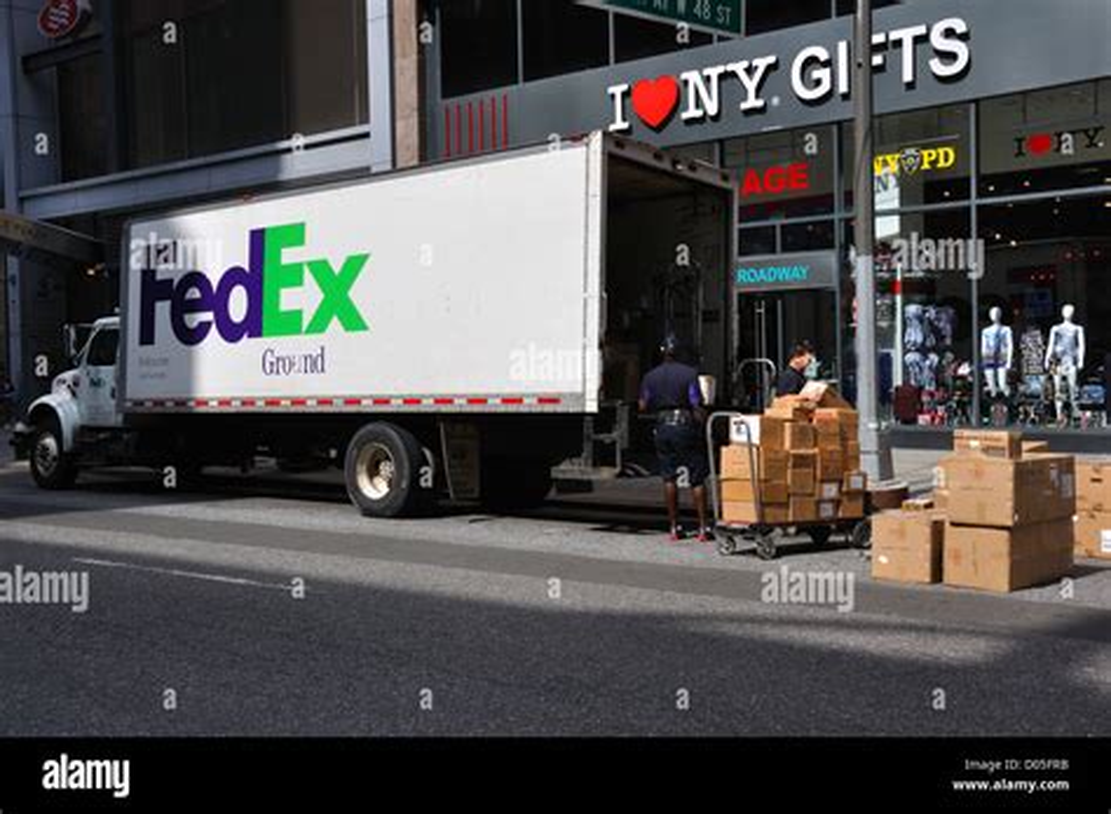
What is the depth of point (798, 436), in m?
10.734
